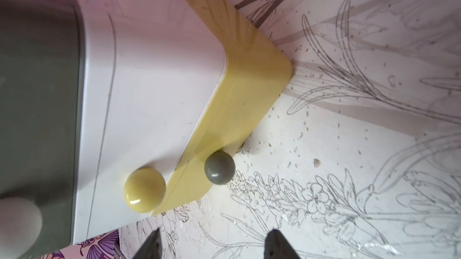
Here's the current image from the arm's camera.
object width the grey knob at [219, 170] (cm)	2.7
distance from the grey knob at [219, 170] to the white knob at [2, 233] (cm)	13.4
closer to viewer the white knob at [2, 233] vs the grey knob at [219, 170]	white knob
